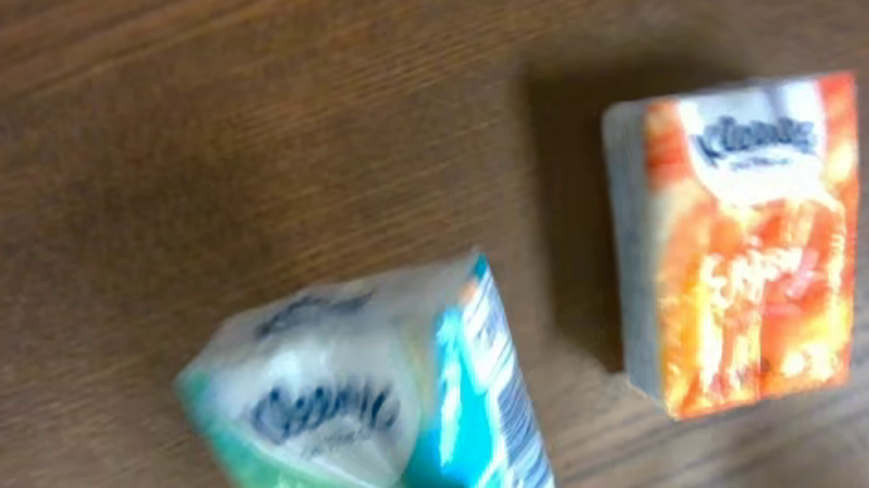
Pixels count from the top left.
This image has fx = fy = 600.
* **the orange pack at x=733, y=159 vs the teal pack at x=354, y=391 farther:** The orange pack
* **true width of the orange pack at x=733, y=159:** 5.6 cm
